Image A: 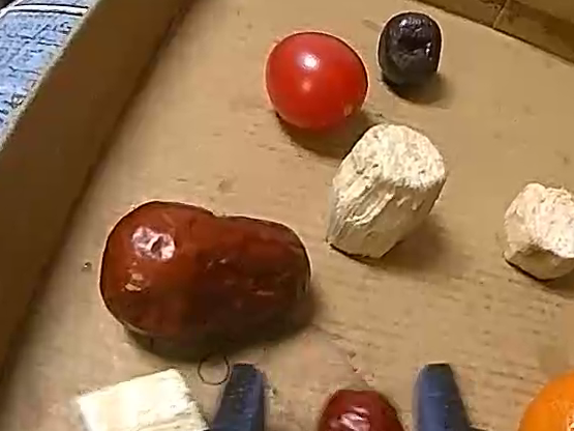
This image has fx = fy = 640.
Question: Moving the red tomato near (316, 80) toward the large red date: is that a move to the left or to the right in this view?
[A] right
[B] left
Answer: B

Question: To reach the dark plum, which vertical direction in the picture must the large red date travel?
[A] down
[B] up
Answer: B

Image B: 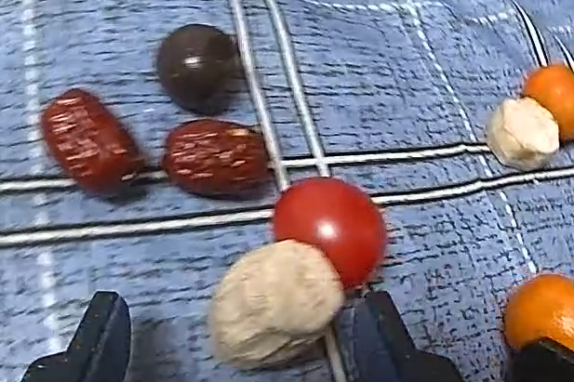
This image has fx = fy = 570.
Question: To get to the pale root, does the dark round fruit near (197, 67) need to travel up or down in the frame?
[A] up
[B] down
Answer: B

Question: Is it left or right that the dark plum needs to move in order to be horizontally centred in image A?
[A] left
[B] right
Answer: A

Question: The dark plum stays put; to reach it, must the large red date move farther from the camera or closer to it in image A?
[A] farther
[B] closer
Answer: A

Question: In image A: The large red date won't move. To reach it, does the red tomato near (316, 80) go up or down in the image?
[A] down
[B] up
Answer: A

